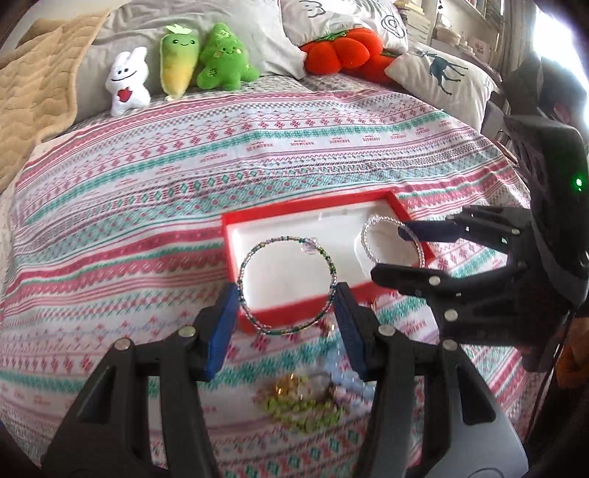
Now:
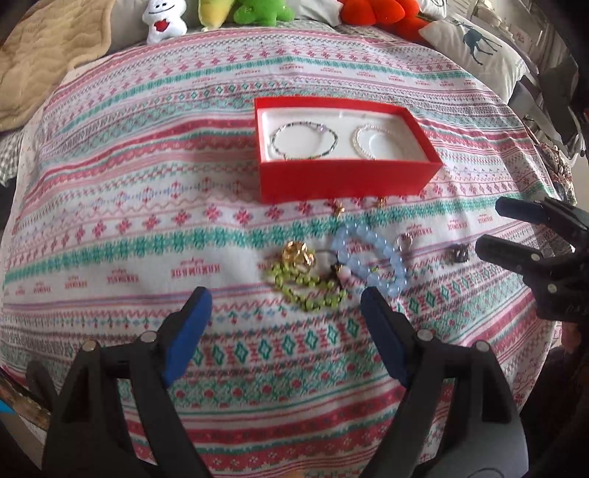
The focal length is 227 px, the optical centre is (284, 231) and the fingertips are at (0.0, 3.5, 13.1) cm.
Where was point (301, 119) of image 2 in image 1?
[275, 232]
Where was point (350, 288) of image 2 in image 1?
[347, 404]
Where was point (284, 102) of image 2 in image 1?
[254, 213]
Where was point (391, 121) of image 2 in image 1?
[374, 209]
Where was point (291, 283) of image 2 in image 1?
[288, 411]
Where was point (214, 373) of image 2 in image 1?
out of view
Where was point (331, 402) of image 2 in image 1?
out of view
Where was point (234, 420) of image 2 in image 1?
out of view
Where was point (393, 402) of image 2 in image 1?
out of view
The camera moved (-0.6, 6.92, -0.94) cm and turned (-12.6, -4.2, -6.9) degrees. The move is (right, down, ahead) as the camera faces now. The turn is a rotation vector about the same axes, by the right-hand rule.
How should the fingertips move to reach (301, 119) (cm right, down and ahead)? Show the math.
Match in image 1: (275, 232)
Lens distortion: too large to triangulate
Depth by eye ≈ 20.6 cm
Right of the camera ≈ 1.7 cm
Down from the camera ≈ -11.2 cm
From the fingertips = (right, down, depth) − fingertips = (1.7, -11.2, 20.6) − (0.0, 3.5, 13.1) = (1.7, -14.7, 7.5) cm
Between the fingers? no
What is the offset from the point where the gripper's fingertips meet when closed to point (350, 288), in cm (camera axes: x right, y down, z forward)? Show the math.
Match in image 1: (347, 404)
Lens distortion: too large to triangulate
Depth by eye ≈ 17.6 cm
Right of the camera ≈ 5.4 cm
Down from the camera ≈ 4.6 cm
From the fingertips = (right, down, depth) − fingertips = (5.4, 4.6, 17.6) − (0.0, 3.5, 13.1) = (5.4, 1.1, 4.5) cm
Between the fingers? no
